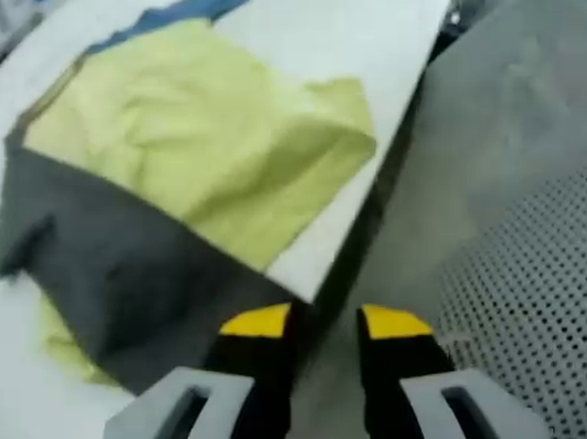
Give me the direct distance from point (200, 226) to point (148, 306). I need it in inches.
2.1 in.
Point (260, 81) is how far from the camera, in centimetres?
18.6 cm.
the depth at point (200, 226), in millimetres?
145 mm.
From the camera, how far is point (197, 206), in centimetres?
14.5 cm.
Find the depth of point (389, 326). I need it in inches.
3.6 in.
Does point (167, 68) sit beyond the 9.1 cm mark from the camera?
Yes.
